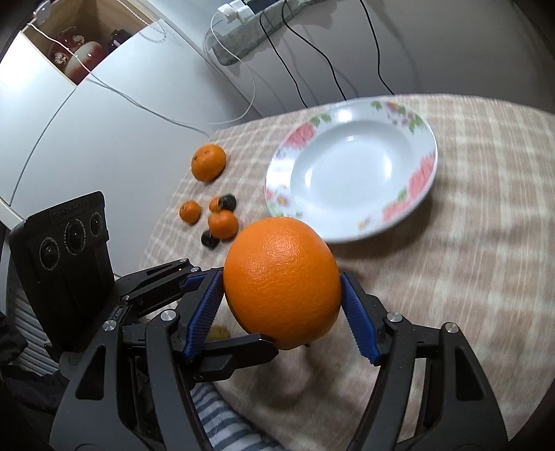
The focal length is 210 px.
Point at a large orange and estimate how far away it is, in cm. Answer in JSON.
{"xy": [282, 285], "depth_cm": 8.9}
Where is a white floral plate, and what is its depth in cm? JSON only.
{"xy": [353, 171], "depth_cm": 20.7}
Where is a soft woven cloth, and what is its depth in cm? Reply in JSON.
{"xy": [436, 256], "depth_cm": 12.9}
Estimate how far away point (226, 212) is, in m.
0.27
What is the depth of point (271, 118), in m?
0.38
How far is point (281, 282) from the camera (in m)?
0.09
